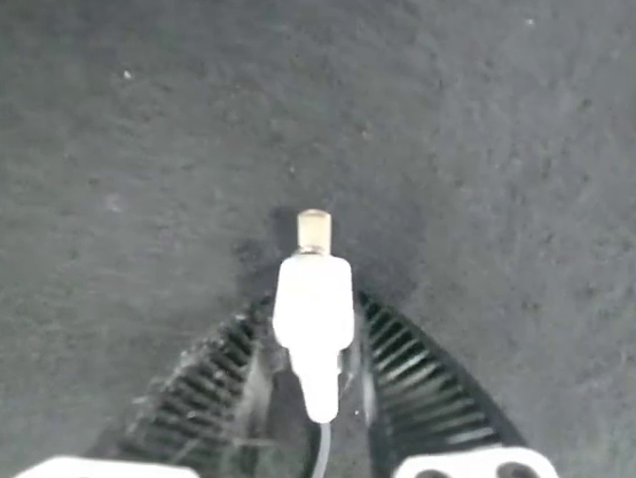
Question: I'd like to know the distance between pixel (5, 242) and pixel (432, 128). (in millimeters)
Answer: 88

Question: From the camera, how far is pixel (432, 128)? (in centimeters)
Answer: 10.3

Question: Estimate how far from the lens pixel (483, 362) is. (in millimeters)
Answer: 129

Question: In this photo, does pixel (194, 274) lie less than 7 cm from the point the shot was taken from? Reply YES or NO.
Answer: NO.

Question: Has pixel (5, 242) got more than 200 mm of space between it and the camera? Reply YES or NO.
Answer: NO.

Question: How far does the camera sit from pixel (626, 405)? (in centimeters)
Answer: 14.0

